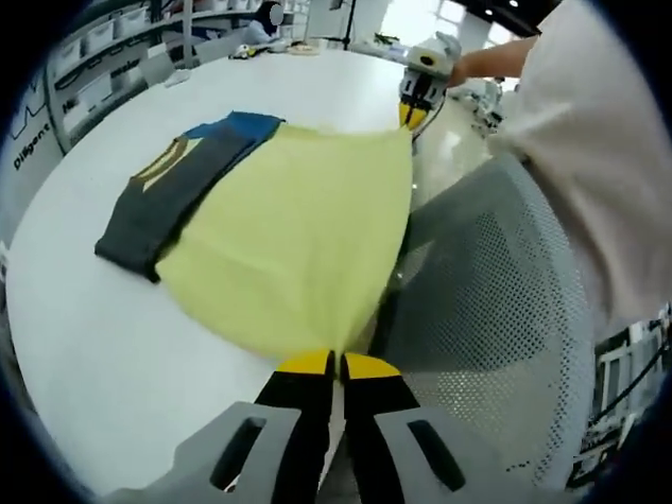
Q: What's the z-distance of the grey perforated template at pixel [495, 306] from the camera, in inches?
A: Close to 5.5 inches.
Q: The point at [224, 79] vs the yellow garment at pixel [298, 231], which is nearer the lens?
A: I'd say the yellow garment at pixel [298, 231].
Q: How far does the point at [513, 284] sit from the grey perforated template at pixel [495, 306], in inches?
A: My estimate is 0.9 inches.
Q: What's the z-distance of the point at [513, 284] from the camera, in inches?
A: 5.3 inches or so.
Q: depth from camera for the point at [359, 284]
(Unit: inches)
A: Approximately 6.1 inches.
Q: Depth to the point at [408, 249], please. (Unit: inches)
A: I'd say 10.5 inches.
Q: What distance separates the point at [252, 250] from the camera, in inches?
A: The camera is 8.9 inches from the point at [252, 250].
